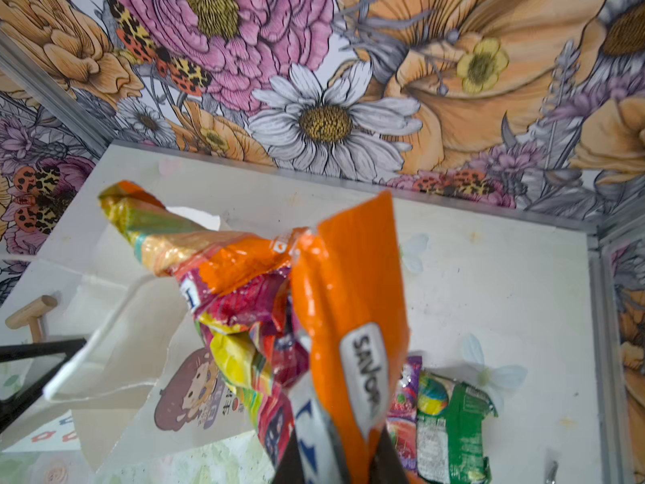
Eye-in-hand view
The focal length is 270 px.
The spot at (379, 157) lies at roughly 53.8 cm from the camera.
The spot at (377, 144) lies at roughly 51.0 cm from the camera.
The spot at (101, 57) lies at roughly 54.4 cm from the camera.
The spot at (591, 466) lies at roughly 34.9 cm from the camera.
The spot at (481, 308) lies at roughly 45.6 cm from the camera.
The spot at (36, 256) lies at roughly 63.0 cm from the camera.
